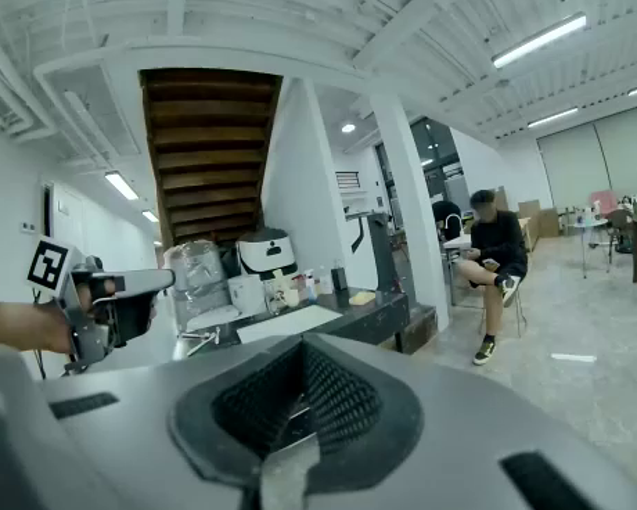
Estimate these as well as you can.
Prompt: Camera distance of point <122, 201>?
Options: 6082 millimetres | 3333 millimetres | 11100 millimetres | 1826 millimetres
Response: 3333 millimetres

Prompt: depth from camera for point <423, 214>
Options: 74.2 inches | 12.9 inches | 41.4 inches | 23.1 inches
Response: 74.2 inches

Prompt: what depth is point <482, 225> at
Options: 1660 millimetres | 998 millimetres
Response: 1660 millimetres

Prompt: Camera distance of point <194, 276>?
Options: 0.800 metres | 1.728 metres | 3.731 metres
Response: 1.728 metres

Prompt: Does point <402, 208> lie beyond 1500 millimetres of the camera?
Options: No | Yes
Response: Yes

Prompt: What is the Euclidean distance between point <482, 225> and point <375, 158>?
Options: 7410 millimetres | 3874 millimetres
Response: 7410 millimetres

